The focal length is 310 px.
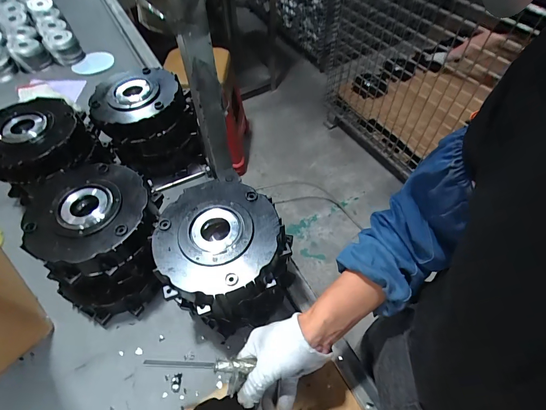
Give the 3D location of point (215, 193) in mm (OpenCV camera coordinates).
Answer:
(-83, -16, 446)

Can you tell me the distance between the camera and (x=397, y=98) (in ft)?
4.96

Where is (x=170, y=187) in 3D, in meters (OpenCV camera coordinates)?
(-0.215, -0.037, 0.650)

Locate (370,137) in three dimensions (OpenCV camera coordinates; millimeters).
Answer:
(533, -366, 1693)

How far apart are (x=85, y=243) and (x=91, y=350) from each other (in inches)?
7.06

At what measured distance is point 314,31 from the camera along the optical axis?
233.5 centimetres

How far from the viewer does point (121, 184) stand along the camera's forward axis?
0.47 meters

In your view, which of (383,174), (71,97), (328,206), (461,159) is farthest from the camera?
(383,174)

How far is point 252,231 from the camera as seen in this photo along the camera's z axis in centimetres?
41.1

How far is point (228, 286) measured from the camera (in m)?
0.37

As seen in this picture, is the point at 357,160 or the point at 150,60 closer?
the point at 150,60

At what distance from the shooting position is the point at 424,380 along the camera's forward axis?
0.891 feet

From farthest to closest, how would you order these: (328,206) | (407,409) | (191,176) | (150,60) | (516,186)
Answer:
(328,206)
(150,60)
(191,176)
(407,409)
(516,186)

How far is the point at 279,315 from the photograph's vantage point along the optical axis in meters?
0.49

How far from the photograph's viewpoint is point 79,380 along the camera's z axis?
44.5 centimetres

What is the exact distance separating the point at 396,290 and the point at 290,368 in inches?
5.64

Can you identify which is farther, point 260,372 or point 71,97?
point 71,97

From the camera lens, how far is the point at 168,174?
0.67 metres

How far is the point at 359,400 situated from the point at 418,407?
126mm

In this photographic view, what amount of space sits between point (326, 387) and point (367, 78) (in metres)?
1.66

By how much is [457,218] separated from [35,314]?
0.58 m

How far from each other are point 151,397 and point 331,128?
5.729 feet

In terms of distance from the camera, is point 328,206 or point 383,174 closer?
point 328,206
